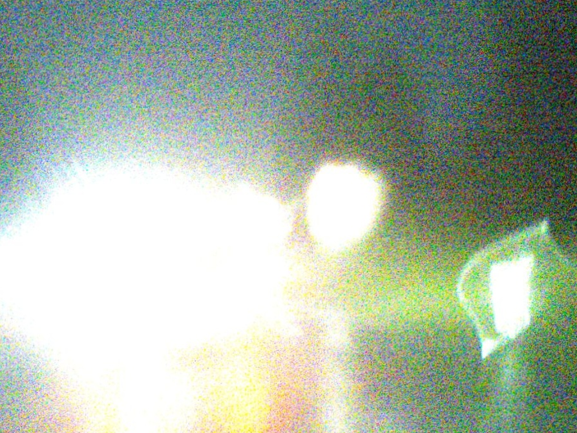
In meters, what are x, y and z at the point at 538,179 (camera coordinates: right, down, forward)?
(5.44, -0.80, 48.45)

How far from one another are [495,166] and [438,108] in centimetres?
196

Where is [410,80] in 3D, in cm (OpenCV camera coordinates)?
(299, -330, 5444)

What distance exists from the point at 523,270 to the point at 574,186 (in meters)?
11.3

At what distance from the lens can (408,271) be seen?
5451 cm

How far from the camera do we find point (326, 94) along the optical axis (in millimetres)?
54426

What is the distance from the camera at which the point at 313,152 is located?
54524mm

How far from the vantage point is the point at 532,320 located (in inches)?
1378

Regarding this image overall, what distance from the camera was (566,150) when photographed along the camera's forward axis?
4603 cm

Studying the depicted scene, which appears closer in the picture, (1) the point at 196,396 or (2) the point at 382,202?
(1) the point at 196,396

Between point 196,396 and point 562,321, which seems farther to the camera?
point 562,321

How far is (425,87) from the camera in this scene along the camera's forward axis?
179ft

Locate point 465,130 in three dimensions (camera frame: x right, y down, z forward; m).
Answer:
(4.32, -2.08, 54.33)

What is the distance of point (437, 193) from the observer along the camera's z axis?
2140 inches

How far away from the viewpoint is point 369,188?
5455cm

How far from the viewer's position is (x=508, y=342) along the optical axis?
115 ft

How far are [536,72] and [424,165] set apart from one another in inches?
264

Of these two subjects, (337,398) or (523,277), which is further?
(337,398)

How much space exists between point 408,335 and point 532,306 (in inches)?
766

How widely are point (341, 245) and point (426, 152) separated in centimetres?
306

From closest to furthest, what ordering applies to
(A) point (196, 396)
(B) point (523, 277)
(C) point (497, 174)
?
(A) point (196, 396), (B) point (523, 277), (C) point (497, 174)

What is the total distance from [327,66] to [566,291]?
67.2 feet

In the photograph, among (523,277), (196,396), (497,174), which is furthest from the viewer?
(497,174)
